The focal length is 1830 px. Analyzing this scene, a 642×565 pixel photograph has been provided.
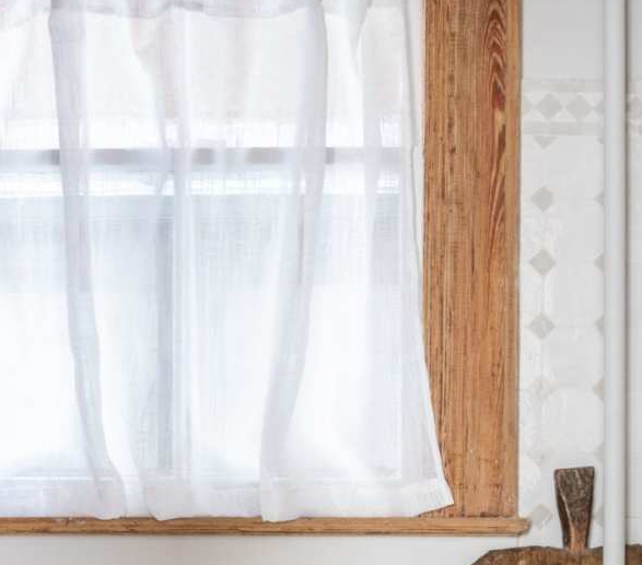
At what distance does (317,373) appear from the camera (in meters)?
2.97

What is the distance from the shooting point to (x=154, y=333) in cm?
297

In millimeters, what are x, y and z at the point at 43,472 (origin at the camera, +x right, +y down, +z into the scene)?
(-449, 308, 2991)

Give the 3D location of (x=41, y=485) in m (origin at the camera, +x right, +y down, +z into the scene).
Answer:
(-0.45, 0.33, 2.98)

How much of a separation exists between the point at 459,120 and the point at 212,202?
16.8 inches

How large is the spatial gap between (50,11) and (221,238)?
46 cm

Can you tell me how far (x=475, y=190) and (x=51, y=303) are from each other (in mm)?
714

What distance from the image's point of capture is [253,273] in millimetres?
2958

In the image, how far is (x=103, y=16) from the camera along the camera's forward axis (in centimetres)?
300

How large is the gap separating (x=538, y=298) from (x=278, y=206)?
1.48 feet

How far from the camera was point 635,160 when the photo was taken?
2998mm

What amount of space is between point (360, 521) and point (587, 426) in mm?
400

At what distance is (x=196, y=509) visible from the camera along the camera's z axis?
294 cm

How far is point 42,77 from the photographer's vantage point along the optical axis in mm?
3030

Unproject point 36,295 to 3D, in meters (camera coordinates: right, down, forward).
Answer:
(-0.46, 0.02, 3.00)

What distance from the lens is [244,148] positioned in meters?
2.97

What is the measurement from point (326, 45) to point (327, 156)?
180 millimetres

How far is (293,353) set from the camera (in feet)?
9.56
